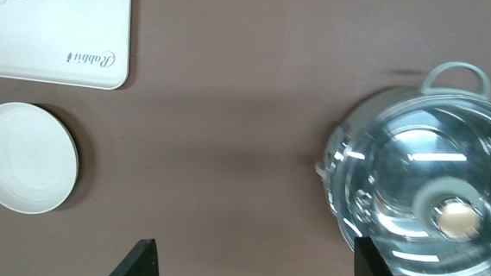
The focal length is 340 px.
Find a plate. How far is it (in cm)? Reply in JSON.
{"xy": [34, 158], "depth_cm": 58.9}
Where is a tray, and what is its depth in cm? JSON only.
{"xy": [60, 12], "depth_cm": 54.0}
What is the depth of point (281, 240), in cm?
55.4
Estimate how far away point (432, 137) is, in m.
0.47
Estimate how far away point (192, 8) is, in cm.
51.5
